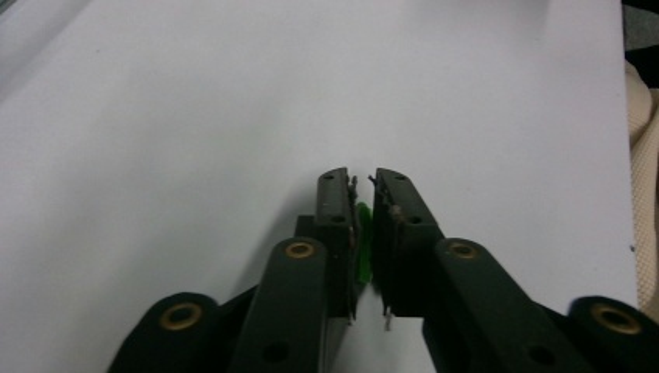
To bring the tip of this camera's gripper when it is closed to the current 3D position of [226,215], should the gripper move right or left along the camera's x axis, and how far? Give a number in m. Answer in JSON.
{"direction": "left", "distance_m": 0.042}

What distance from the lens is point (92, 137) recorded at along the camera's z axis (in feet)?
0.35

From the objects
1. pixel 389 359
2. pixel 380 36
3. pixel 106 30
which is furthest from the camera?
pixel 380 36

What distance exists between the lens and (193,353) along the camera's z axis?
5.1 cm

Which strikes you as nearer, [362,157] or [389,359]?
[389,359]

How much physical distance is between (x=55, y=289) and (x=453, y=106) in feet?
0.49

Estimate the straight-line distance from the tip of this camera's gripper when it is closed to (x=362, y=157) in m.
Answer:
0.02

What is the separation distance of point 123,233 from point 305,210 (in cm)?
5.4

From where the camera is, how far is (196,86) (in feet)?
0.40

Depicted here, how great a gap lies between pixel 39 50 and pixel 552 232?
0.20 metres

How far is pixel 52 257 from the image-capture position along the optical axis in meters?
0.09

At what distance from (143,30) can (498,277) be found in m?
0.14

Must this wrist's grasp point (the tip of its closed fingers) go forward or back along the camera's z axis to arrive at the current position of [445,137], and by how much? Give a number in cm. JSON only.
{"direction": "forward", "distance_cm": 2.0}

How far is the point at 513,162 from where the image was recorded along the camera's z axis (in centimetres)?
13.6

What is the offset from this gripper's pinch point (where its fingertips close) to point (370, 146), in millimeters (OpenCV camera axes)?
(6, -22, 12)

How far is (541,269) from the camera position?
0.12 m

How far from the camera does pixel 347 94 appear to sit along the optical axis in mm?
132

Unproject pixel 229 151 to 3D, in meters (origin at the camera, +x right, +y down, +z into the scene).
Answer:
(-0.034, -0.012, 0.114)

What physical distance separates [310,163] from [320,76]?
0.04 meters

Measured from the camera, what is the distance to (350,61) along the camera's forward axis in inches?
5.48

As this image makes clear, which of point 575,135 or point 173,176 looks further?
point 575,135

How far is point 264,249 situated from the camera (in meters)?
0.10

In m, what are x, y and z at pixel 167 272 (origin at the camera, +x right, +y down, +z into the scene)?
(-0.047, 0.025, 0.097)

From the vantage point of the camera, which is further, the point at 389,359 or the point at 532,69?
the point at 532,69

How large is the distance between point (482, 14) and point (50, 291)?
204 mm

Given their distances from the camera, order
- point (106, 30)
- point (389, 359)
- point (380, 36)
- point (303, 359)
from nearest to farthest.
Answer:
1. point (303, 359)
2. point (389, 359)
3. point (106, 30)
4. point (380, 36)

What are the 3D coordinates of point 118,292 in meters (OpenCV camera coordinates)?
(-0.058, 0.029, 0.092)
